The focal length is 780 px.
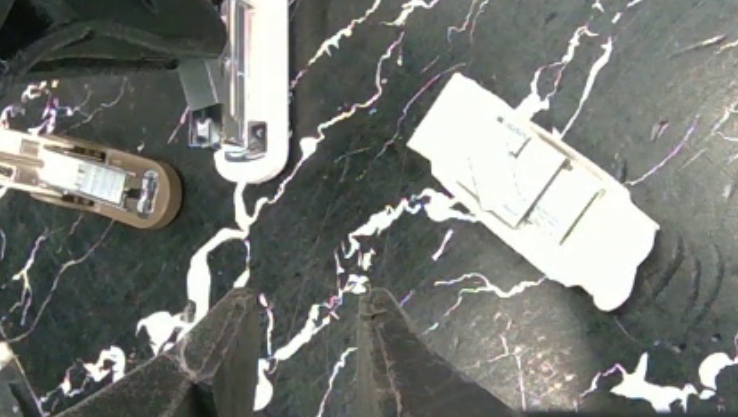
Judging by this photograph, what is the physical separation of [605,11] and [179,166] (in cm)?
17.0

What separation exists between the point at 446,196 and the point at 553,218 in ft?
0.125

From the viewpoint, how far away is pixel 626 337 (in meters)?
0.222

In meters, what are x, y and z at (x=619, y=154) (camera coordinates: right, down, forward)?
(0.073, -0.016, 0.227)

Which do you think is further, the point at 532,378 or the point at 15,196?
the point at 15,196

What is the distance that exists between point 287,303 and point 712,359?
14.0 cm

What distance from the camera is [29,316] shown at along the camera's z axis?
0.345m

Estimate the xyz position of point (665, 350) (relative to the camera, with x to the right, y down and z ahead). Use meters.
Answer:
(0.082, 0.040, 0.217)

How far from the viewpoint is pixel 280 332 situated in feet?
0.916

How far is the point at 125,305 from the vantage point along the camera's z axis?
31.6 centimetres

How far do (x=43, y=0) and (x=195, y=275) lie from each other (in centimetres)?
14.9

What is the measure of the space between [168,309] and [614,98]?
18.5 centimetres

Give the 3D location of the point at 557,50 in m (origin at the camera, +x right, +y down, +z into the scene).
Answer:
(0.057, -0.048, 0.239)

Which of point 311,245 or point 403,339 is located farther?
point 311,245

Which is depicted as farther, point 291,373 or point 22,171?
point 22,171

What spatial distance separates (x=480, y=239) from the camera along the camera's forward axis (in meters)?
0.246

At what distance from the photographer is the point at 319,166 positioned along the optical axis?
0.277 meters

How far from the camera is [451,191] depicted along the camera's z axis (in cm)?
23.9

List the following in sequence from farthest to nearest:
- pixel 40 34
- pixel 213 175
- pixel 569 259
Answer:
pixel 213 175, pixel 569 259, pixel 40 34

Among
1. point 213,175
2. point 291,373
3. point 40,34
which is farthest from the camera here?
point 213,175

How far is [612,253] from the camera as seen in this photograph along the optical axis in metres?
0.220

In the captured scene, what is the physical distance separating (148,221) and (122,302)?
3.9cm

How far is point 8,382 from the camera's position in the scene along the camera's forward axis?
35.2 cm
